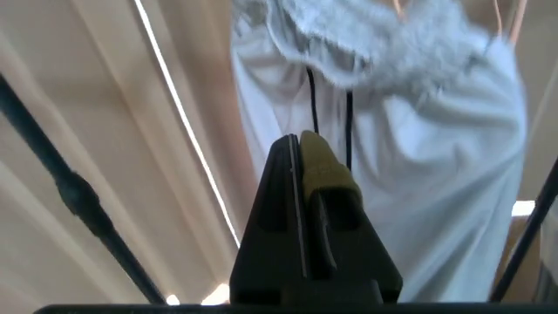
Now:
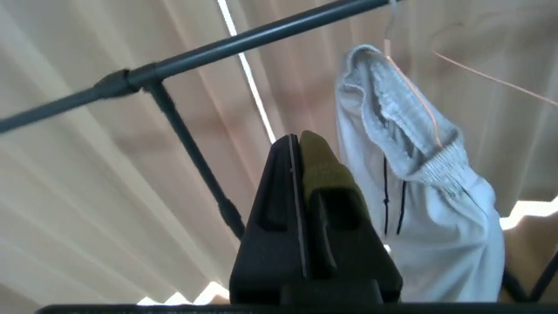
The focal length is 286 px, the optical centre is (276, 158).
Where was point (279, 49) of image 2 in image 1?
out of view
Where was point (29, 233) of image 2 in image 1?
out of view
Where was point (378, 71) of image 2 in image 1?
out of view
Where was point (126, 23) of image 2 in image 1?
out of view
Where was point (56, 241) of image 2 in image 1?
out of view
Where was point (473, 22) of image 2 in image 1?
out of view
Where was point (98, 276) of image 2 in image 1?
out of view
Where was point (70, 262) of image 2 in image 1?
out of view
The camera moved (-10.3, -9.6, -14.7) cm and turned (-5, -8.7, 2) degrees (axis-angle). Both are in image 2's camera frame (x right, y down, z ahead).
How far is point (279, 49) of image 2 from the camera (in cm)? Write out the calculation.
Match in image 1: out of view, so can't triangulate
Depth by eye ≈ 68.0 cm
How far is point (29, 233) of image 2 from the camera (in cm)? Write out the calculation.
Match in image 1: out of view, so can't triangulate
Depth by eye ≈ 95.6 cm
